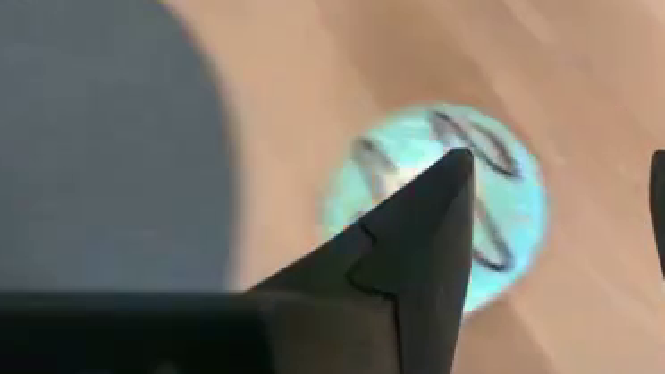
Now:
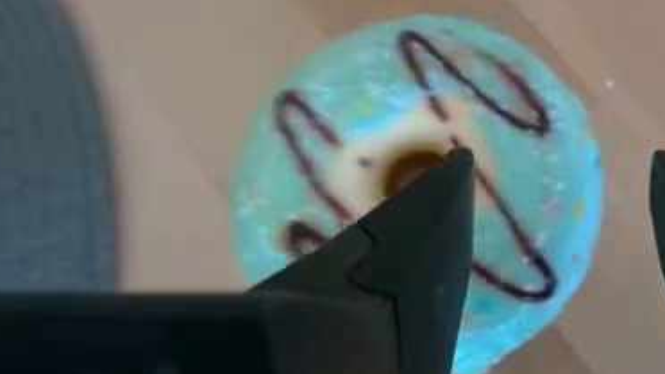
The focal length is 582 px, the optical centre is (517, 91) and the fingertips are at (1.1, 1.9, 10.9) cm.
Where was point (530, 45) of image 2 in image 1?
[512, 130]
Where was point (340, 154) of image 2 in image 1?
[393, 182]
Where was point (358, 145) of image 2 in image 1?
[406, 173]
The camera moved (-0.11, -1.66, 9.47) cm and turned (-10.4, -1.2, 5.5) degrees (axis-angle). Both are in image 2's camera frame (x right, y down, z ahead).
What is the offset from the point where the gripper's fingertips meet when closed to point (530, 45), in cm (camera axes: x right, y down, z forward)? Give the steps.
Same point in image 1: (512, 130)
Lens distortion: small
Without the rotation = (512, 130) rotated by (10.4, 1.2, -5.5) degrees = (523, 24)
Parallax in y = 24 - 45 = -21 px
Pixels from centre = 24 - 91 = -67 px
Depth = (focal length · move down - pixels from centre · move ahead) / parallax = (582 · (-1.66) - (-67) · 9.47) / (-21) = (-966.12 - (-634.49)) / (-21) = -331.63 / (-21) = 15.8 cm
Right of the camera = (x - centre x) · depth / focal length = (530 - 517) · 15.8 / 582 = 0.4 cm
Down from the camera = (y - centre y) · depth / focal length = (45 - 91) · 15.8 / 582 = -1.2 cm
Offset = (right, down, depth) - fingertips = (0.4, -1.2, 15.8) - (1.1, 1.9, 10.9) = (-0.7, -3.1, 4.9) cm
Would closing now pinch that exact spot? no
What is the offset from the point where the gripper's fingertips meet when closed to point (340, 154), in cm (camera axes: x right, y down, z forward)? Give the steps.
Same point in image 1: (393, 182)
Lens distortion: small
Without the rotation = (393, 182) rotated by (10.4, 1.2, -5.5) degrees = (411, 86)
Parallax in x = 411 - 340 = 71 px
Pixels from centre = 411 - 517 = -106 px
Depth = (focal length · move right - pixels from centre · move ahead) / parallax = (582 · (-0.11) - (-106) · 9.47) / 71 = (-64.02 - (-1003.82)) / 71 = 939.8 / 71 = 13.2 cm
Right of the camera = (x - centre x) · depth / focal length = (340 - 517) · 13.2 / 582 = -4.0 cm
Down from the camera = (y - centre y) · depth / focal length = (154 - 91) · 13.2 / 582 = 1.4 cm
Offset = (right, down, depth) - fingertips = (-4.0, 1.4, 13.2) - (1.1, 1.9, 10.9) = (-5.1, -0.5, 2.3) cm
Would closing now pinch that exact spot? no
